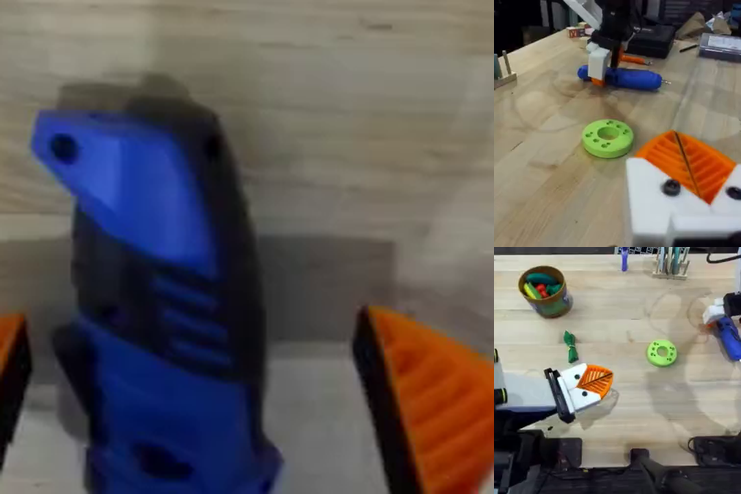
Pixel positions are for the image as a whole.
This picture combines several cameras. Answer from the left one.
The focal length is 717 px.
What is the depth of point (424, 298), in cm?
21.7
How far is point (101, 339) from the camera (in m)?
0.178
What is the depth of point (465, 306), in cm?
21.9
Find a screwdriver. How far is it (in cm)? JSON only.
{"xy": [165, 371], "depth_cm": 17.8}
